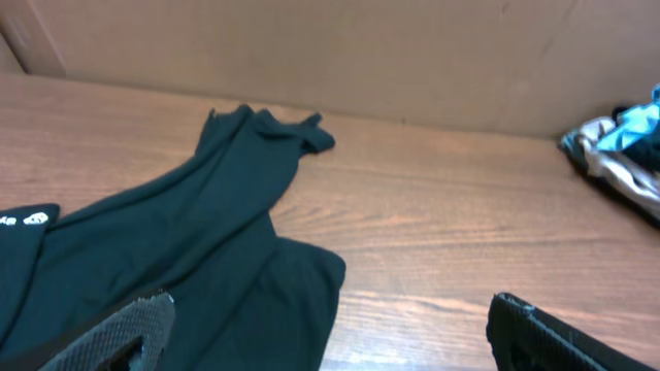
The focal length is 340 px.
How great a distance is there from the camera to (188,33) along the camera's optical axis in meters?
0.532

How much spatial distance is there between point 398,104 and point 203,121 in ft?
1.138

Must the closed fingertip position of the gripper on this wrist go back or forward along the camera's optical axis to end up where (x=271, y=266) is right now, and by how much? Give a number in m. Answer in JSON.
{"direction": "forward", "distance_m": 0.271}

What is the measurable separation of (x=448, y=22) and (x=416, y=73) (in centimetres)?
9.4

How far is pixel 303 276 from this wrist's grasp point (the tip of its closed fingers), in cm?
27.5

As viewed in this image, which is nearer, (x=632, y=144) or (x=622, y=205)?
(x=632, y=144)

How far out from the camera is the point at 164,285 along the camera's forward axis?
0.324 metres

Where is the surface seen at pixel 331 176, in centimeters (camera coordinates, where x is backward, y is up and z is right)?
(-50.1, 1.4, 0.1)

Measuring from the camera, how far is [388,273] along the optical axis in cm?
39.0

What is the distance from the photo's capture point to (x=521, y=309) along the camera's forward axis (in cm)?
8.1

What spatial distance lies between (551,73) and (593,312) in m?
0.392

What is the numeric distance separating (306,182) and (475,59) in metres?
0.350

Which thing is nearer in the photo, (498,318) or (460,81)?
(498,318)

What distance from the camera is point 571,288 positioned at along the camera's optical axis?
410 mm

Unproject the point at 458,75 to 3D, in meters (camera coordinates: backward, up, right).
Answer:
(-0.575, 0.190, 0.220)

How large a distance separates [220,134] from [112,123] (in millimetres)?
182

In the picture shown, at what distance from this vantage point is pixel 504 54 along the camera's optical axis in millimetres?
543

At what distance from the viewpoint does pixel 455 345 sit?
338 mm

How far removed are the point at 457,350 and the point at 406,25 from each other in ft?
1.470

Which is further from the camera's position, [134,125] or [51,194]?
[134,125]

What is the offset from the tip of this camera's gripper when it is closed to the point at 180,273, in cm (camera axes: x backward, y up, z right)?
(-23.7, -5.3, -14.8)

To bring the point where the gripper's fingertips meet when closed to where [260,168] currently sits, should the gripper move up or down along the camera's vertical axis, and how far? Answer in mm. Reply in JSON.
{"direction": "up", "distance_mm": 59}

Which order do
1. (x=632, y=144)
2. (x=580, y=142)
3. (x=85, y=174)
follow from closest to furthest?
(x=85, y=174) < (x=632, y=144) < (x=580, y=142)

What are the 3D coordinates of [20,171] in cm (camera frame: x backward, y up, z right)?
(-42.7, 1.9, -40.0)

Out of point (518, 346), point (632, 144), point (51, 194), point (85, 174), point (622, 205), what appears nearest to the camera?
point (518, 346)

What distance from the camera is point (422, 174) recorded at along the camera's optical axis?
53.5cm

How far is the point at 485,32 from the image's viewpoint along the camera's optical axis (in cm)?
51.7
